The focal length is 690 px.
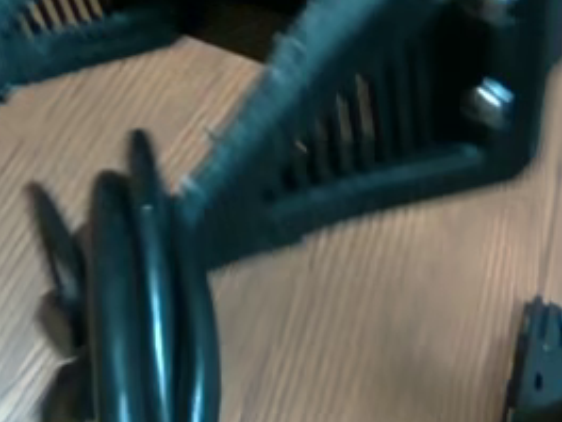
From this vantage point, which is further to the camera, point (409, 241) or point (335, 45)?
point (409, 241)

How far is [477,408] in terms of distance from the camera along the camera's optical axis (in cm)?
61.4

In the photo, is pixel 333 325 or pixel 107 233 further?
pixel 333 325

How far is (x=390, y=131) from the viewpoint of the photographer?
133mm

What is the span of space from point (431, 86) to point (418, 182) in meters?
0.018

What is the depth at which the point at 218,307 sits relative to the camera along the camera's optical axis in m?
0.584

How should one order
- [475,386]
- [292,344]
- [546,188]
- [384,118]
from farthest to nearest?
[546,188] > [475,386] > [292,344] > [384,118]

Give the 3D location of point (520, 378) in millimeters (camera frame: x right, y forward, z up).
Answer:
(201, 619, -144)

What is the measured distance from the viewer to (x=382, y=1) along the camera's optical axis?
11.1 cm

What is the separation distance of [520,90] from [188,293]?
3.11 inches

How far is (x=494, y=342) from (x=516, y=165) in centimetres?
55.0

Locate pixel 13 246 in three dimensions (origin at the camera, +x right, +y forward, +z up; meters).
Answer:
(-0.223, 0.552, -0.029)

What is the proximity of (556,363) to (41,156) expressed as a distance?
0.490 meters

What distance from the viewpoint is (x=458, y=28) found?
4.97 inches

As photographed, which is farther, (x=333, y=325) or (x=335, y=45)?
(x=333, y=325)

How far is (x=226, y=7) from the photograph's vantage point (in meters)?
0.206

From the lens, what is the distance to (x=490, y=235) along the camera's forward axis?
73.4 centimetres

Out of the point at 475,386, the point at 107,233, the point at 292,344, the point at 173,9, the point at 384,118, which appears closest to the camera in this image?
the point at 107,233

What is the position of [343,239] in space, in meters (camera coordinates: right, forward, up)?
(0.057, 0.671, -0.028)

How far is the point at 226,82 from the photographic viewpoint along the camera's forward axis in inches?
29.08

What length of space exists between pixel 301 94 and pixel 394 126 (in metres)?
0.028

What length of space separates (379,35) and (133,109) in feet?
1.930

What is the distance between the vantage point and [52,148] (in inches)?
24.44
